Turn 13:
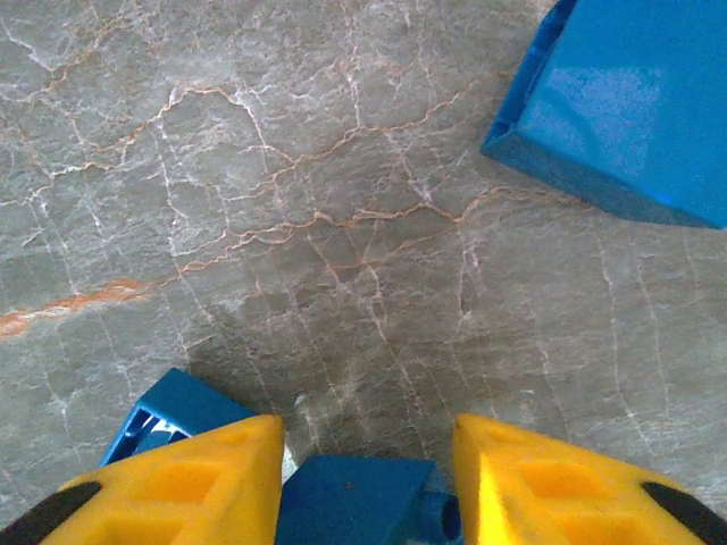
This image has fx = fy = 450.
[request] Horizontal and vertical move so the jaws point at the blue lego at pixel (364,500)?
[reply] 0.0 inches left / 0.4 inches down
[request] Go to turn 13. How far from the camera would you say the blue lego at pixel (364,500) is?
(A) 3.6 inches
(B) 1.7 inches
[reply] (A)
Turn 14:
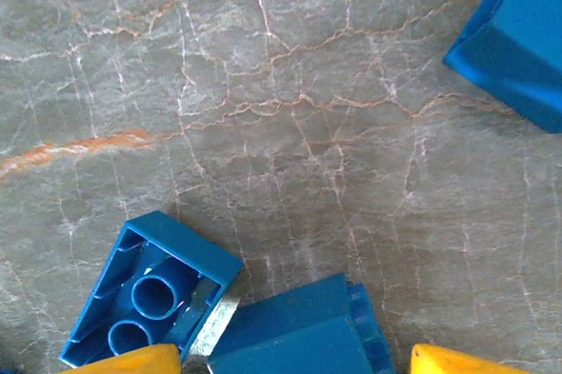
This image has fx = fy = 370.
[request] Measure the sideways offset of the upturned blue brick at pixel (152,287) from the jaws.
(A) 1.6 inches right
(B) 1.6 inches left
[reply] (B)
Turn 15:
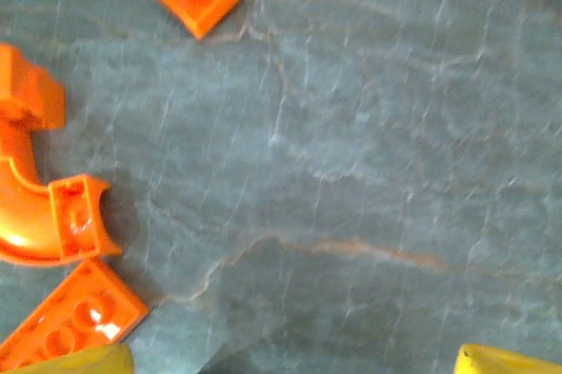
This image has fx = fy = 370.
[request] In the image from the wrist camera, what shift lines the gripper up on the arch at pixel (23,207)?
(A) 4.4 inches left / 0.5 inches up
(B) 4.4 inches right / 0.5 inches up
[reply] (A)
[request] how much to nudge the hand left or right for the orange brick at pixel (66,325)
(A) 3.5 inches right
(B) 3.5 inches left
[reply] (B)
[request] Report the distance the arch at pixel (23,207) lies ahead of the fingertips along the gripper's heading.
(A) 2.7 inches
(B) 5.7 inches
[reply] (A)
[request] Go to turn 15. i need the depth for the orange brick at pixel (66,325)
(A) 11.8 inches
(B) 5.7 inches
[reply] (B)
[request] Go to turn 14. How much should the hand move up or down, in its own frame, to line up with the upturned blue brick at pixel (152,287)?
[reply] 0.3 inches up
